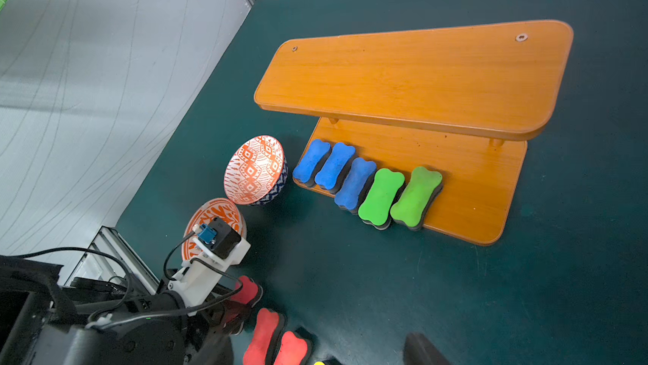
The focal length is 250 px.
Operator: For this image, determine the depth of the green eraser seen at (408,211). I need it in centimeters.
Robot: Roughly 30.9 centimeters from the viewpoint.
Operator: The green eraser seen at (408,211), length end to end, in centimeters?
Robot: That's around 7.4 centimeters.
